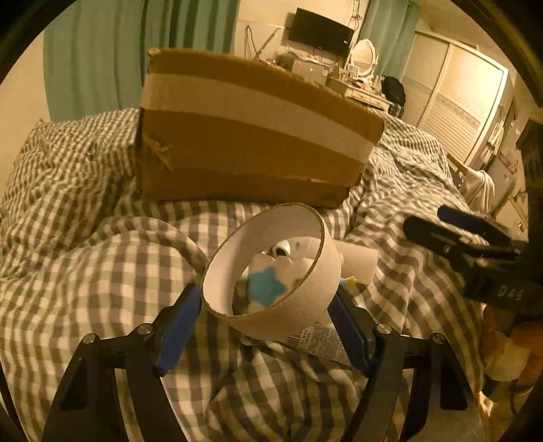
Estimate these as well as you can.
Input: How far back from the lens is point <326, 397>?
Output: about 11.9 cm
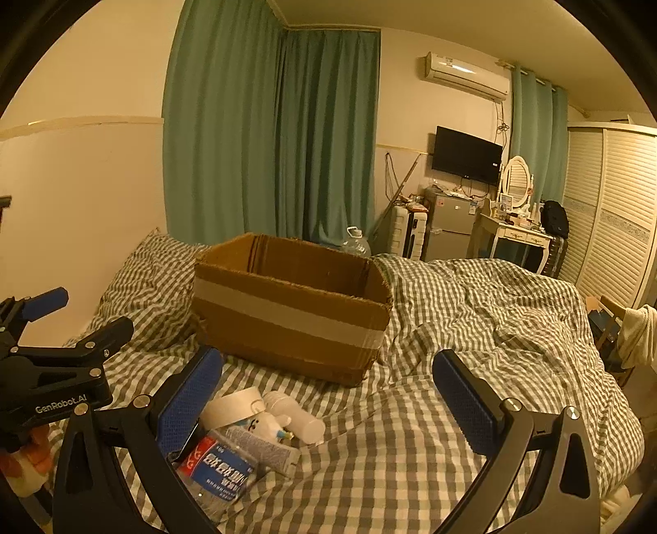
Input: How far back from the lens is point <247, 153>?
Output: about 160.1 cm
